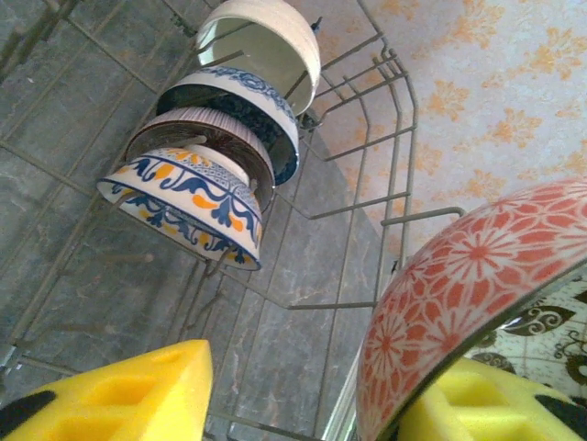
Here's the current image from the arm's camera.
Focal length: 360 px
Starting at the middle of the photo, does the path to the blue-and-white bowl @ (x=194, y=197) head away from or towards the right border?
Answer: away from
Bucketing x into two bins where bin 0 is the left half, which does the part of the dish rack @ (x=15, y=351) fall in, column 1 or column 0?
Answer: column 0
Which side should I shove the blue-and-white bowl @ (x=194, y=197) from, left or right, so it slides out of the frame across the closer side edge?
Answer: right
